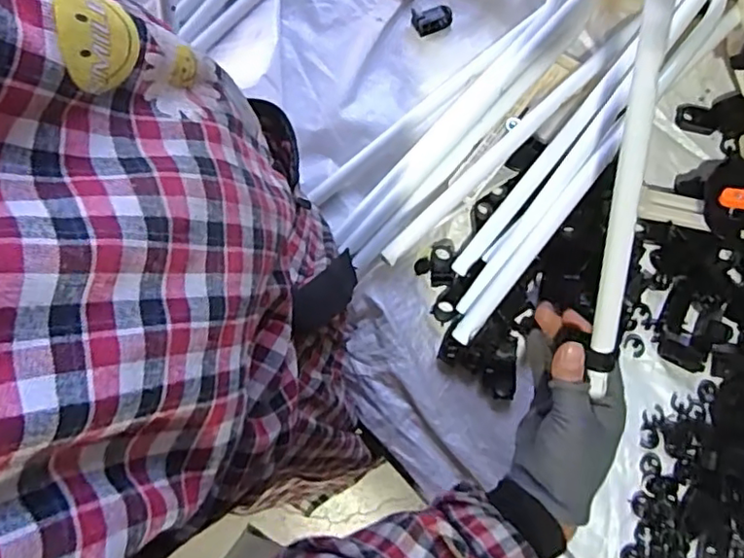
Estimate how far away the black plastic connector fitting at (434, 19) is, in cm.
66.1
